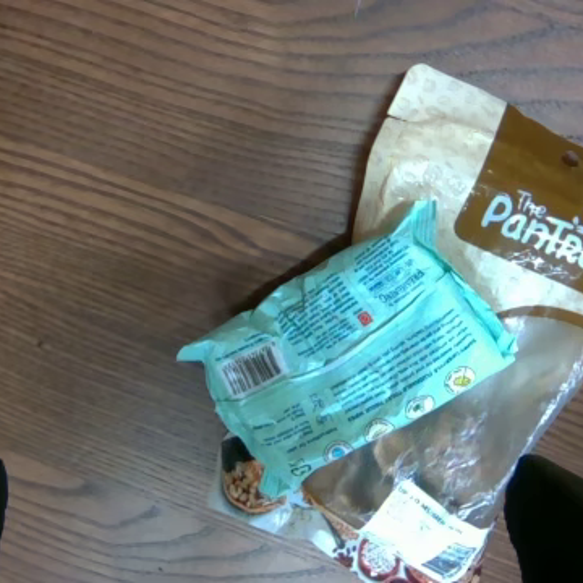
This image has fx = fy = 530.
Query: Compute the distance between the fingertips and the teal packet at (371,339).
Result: Approximately 13.0 cm.
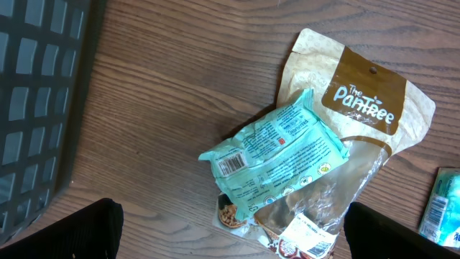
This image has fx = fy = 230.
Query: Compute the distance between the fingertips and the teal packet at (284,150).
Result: Approximately 13.0 cm.
